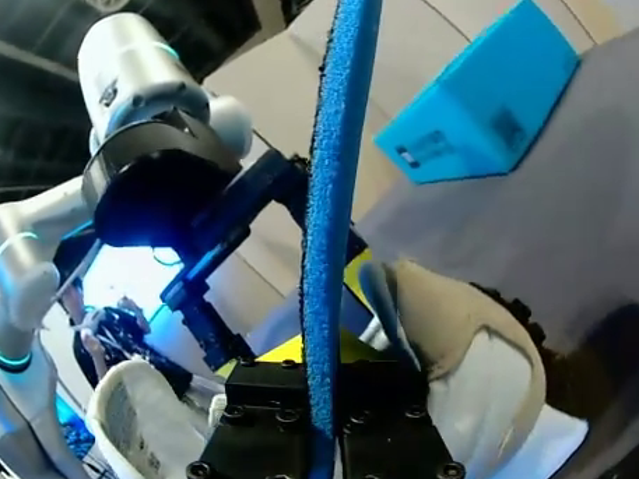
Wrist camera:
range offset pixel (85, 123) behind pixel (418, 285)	296.2 cm
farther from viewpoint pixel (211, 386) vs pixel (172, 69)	pixel (211, 386)
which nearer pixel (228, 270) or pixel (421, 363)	pixel (421, 363)
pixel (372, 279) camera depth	9.9 cm
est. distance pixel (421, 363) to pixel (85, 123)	487.5 cm
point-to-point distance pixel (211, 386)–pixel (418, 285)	175.8 cm
